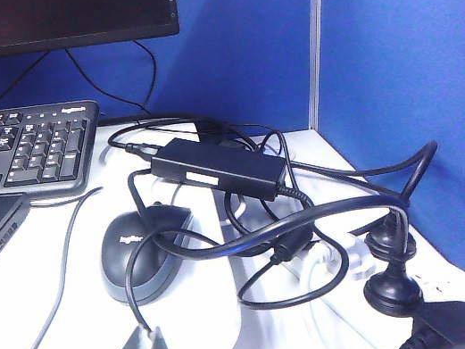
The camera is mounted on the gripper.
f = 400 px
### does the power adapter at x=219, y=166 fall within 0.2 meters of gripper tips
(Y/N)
N

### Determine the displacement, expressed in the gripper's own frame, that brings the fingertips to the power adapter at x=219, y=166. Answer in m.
0.037 meters right, then 0.121 meters down, then 0.281 meters forward

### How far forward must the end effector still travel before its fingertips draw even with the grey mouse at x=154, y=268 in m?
0.129 meters

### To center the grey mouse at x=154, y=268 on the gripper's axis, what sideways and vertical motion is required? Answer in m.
0.013 meters left, then 0.109 meters down

